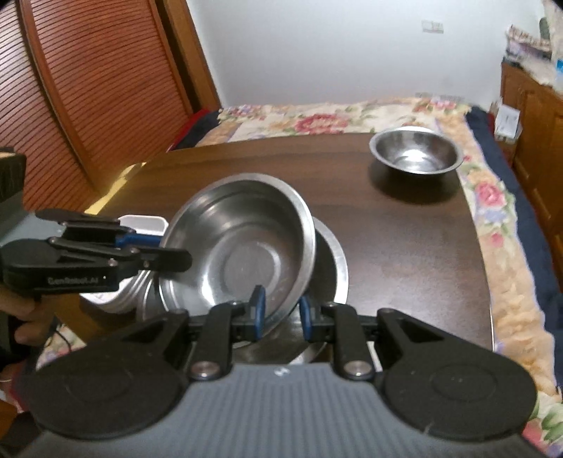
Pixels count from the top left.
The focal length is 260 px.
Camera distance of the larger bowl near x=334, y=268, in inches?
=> 7 inches.
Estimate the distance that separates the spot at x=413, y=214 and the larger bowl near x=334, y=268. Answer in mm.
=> 165 millimeters.
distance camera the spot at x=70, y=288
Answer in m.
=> 0.11 meters.
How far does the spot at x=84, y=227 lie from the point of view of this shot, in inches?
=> 7 inches.
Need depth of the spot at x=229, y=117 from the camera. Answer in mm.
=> 1406 millimeters.
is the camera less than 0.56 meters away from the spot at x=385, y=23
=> No.
